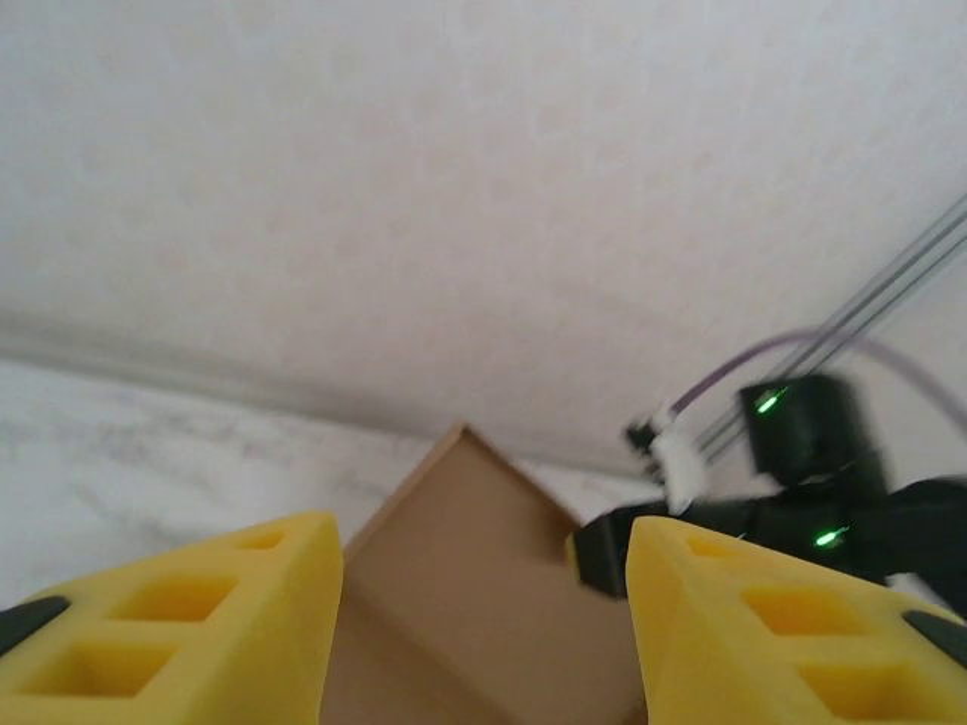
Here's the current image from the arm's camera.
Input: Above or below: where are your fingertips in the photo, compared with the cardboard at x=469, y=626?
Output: Above.
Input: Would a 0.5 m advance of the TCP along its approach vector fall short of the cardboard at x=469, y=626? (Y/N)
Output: N.
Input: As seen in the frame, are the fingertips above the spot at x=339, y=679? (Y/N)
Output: Y.
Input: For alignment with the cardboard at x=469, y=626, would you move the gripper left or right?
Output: left
